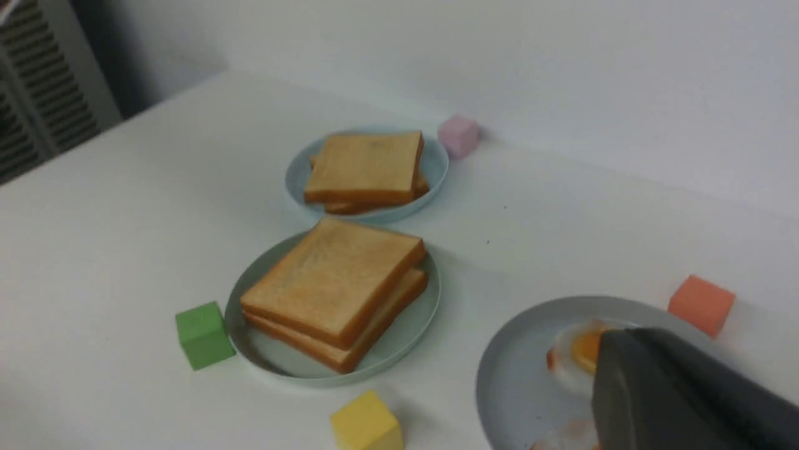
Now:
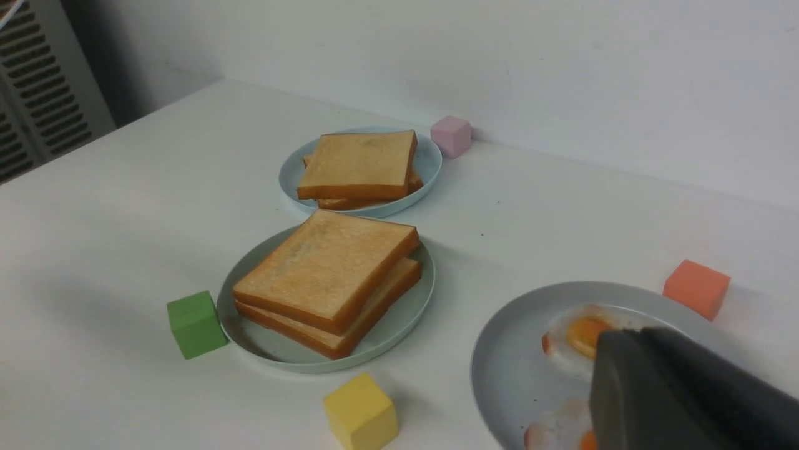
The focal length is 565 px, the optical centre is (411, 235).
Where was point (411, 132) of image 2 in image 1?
[417, 133]
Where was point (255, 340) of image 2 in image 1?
[262, 351]
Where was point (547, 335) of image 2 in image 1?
[551, 351]
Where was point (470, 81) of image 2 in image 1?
[478, 81]
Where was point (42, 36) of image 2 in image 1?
[46, 23]
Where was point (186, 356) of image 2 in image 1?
[194, 367]
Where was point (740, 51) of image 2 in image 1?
[753, 62]
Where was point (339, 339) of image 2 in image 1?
[345, 353]
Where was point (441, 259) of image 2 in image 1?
[447, 268]
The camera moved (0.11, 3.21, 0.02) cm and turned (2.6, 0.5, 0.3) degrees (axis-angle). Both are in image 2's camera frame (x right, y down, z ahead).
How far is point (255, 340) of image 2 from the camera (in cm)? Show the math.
In image 1: (262, 351)
Lens distortion: small
Without the rotation = (262, 351) rotated by (-2.6, -0.5, -0.3) degrees = (256, 379)
Disparity in y = 379 − 340 = 39 px
Pixels from centre = 379 − 235 = 144 px
Depth = (focal length × move down − pixels from centre × move ahead) ÷ disparity = (565 × 3.21 − 144 × 0.02) ÷ 39 = (1813.65 − 2.88) ÷ 39 = 1810.77 ÷ 39 = 46.4 cm
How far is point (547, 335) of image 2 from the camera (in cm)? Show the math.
In image 1: (551, 351)
Lens distortion: small
Without the rotation = (551, 351) rotated by (-2.6, -0.5, -0.3) degrees = (548, 377)
Disparity in y = 377 − 335 = 42 px
Pixels from centre = 377 − 235 = 142 px
Depth = (focal length × move down − pixels from centre × move ahead) ÷ disparity = (565 × 3.21 − 142 × 0.02) ÷ 42 = (1813.65 − 2.84) ÷ 42 = 1810.81 ÷ 42 = 43.1 cm
